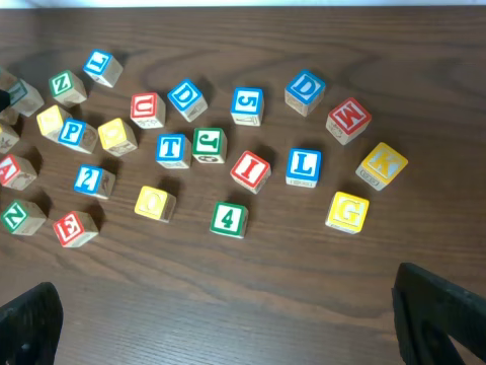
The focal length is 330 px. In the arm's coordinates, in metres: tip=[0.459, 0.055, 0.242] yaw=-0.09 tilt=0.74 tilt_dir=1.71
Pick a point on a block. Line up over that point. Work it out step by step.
Block: at (385, 162)
Going straight down, the gripper lands at: (266, 287)
Gap right in the picture ≈ 0.115 m
Gap up in the picture ≈ 0.111 m
Picture right, in the arm's axes = (cos(yaw), sin(yaw)) = (cos(-0.09), sin(-0.09)) = (0.996, -0.090)
Picture up, in the arm's axes = (-sin(yaw), cos(yaw)) = (0.090, 0.996)
Move = gap right × picture right + gap up × picture up = 0.115 × (0.996, -0.090) + 0.111 × (0.090, 0.996) = (0.125, 0.100) m
Goal = tip + move = (0.459, 0.055) + (0.125, 0.100) = (0.584, 0.155) m
Length of the move = √(0.125² + 0.100²) = 0.160 m
Lined up to begin with (within 0.02 m)? 0.160 ≥ 0.02, so no
